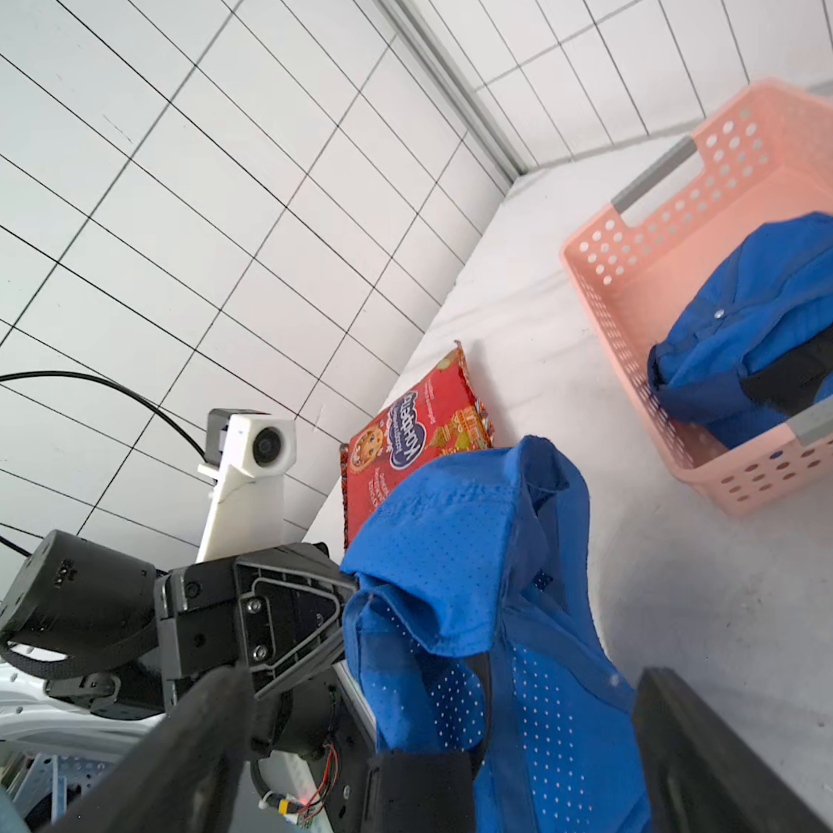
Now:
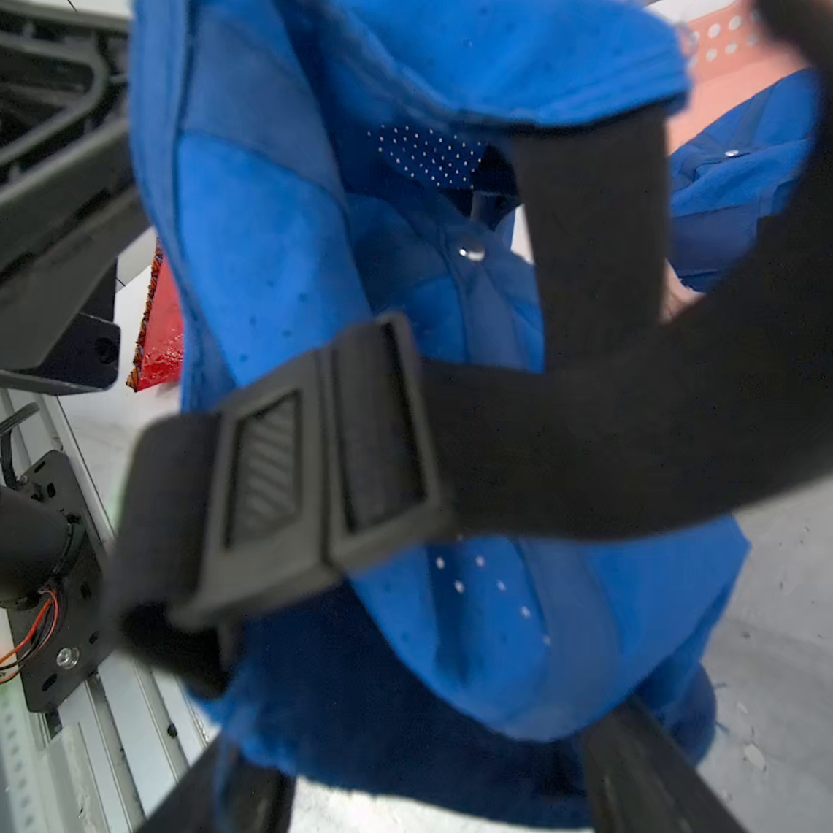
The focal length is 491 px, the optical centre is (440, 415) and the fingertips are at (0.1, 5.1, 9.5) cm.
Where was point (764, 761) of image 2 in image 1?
out of view
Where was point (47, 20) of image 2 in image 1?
[314, 578]
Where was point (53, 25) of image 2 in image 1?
[317, 579]
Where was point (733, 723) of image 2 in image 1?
[823, 802]
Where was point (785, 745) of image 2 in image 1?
out of view
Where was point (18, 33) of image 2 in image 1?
[305, 584]
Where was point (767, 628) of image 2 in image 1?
out of view
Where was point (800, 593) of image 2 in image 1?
out of view
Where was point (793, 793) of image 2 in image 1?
out of view
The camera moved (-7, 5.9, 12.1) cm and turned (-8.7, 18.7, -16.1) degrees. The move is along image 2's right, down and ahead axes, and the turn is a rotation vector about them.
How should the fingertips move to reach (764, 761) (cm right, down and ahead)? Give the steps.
In image 1: out of view, so can't triangulate
Estimated depth ≈ 19.3 cm
Right of the camera ≈ 12.8 cm
Down from the camera ≈ 12.8 cm
From the fingertips = (right, down, depth) - fingertips = (12.8, 12.8, 19.3) - (0.1, 5.1, 9.5) = (12.7, 7.7, 9.8) cm
Would the fingertips close on that exact spot? no
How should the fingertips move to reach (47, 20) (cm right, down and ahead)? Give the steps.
In image 1: (314, 578)
Lens distortion: small, but non-square pixels can throw off triangulation
Estimated depth ≈ 7.7 cm
Right of the camera ≈ -6.2 cm
Down from the camera ≈ -5.8 cm
From the fingertips = (right, down, depth) - fingertips = (-6.2, -5.8, 7.7) - (0.1, 5.1, 9.5) = (-6.3, -10.9, -1.8) cm
Would the fingertips close on that exact spot? no
